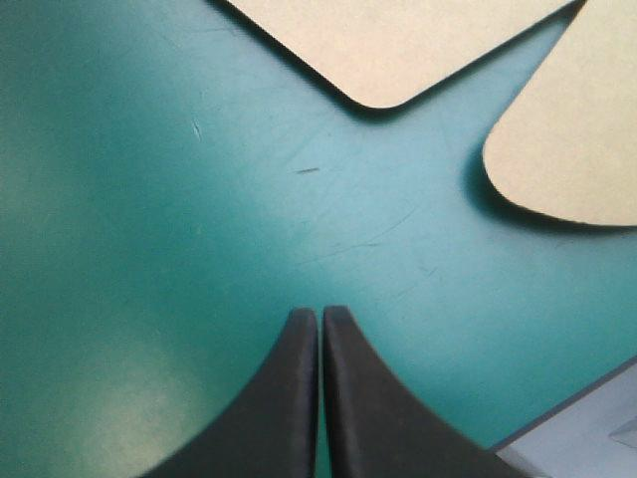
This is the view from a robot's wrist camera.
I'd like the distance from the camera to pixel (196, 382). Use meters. Depth: 0.200 meters.
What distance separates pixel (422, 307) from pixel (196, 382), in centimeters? I'd say 9.7 centimeters.
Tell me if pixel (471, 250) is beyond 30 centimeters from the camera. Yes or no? no
